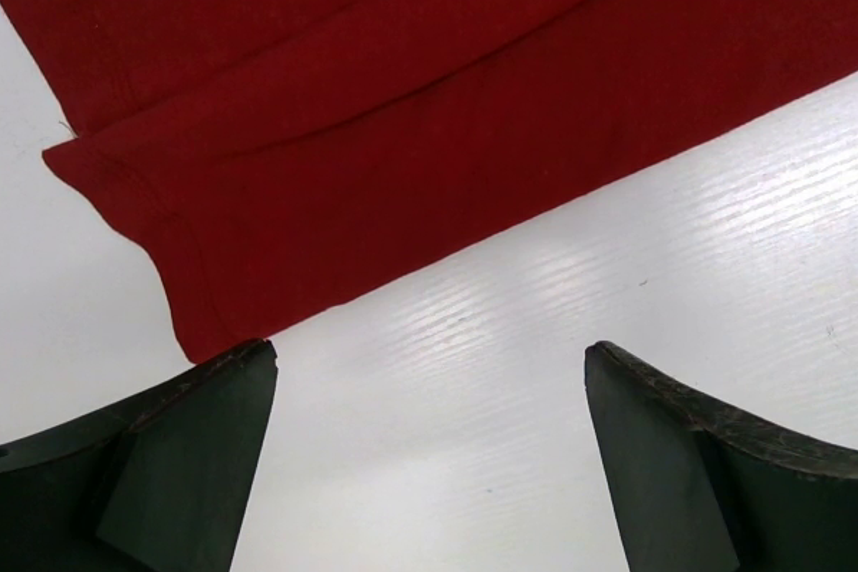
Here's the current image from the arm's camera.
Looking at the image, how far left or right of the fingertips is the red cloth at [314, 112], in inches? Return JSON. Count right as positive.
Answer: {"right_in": -1.8}
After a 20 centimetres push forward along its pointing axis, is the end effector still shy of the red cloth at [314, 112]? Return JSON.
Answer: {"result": false}
